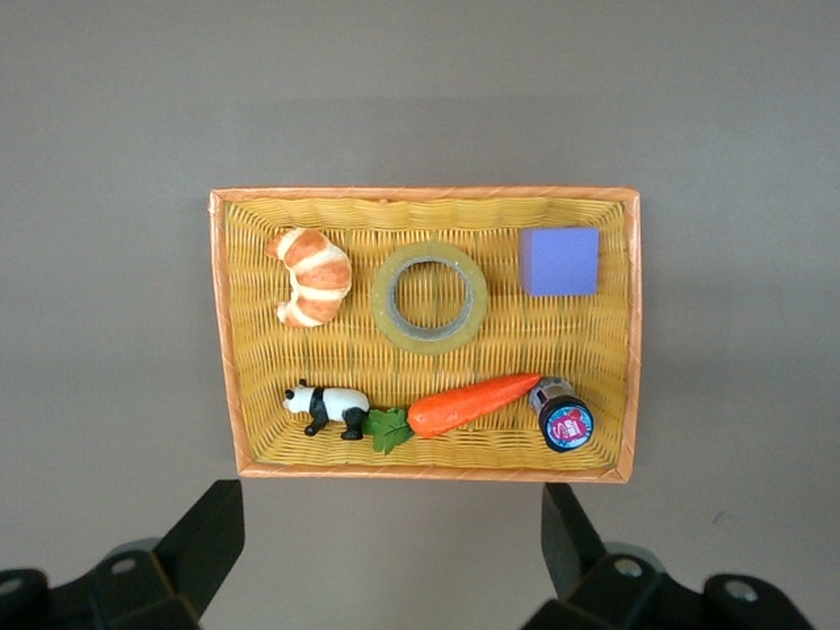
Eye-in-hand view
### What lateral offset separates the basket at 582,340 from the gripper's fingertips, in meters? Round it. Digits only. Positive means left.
-0.18

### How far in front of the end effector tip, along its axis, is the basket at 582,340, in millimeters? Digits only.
372

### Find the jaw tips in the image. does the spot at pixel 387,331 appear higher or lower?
higher

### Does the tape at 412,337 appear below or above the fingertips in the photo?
above

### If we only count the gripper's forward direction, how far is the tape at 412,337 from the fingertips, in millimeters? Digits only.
333

